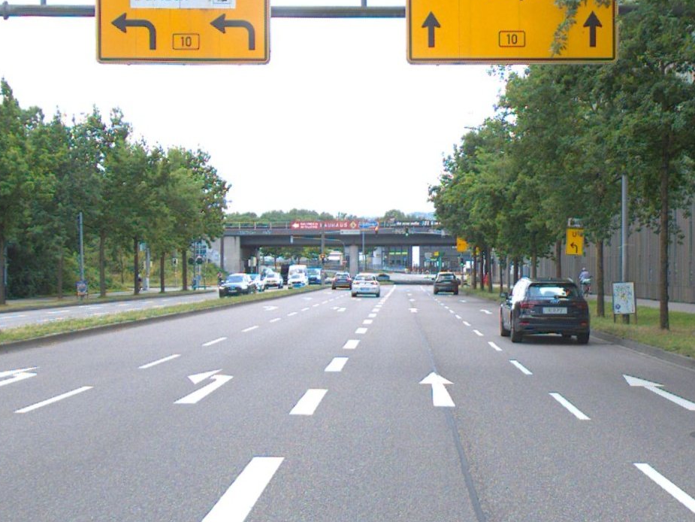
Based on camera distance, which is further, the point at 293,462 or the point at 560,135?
the point at 560,135

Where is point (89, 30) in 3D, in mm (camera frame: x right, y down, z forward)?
(-4783, -4087, 23045)

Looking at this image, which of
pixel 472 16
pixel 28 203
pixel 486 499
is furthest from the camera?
pixel 28 203

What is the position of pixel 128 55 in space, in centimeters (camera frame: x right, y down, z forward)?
(-409, -366, 2309)

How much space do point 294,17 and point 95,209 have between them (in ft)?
167

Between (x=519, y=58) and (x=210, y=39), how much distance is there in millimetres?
5806

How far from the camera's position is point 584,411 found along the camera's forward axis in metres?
13.6

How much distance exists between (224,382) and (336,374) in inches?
89.0

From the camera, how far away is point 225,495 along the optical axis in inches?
328

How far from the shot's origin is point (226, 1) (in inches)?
904

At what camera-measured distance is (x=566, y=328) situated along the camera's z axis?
26209 mm

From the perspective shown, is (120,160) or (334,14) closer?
(334,14)

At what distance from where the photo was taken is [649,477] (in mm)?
9186

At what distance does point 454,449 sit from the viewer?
10.4 m

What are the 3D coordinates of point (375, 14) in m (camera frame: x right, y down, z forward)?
(0.53, -4.44, 23.03)

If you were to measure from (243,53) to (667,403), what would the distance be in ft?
38.2

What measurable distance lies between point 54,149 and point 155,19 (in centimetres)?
4831

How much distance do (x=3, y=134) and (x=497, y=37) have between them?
4309 centimetres

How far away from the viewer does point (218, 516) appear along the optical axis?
7.58 meters

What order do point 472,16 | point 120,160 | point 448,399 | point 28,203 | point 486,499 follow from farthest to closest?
1. point 120,160
2. point 28,203
3. point 472,16
4. point 448,399
5. point 486,499

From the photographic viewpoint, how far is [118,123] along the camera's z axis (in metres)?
80.8

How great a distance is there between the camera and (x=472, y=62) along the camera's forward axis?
2279 cm

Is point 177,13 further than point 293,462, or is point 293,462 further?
point 177,13
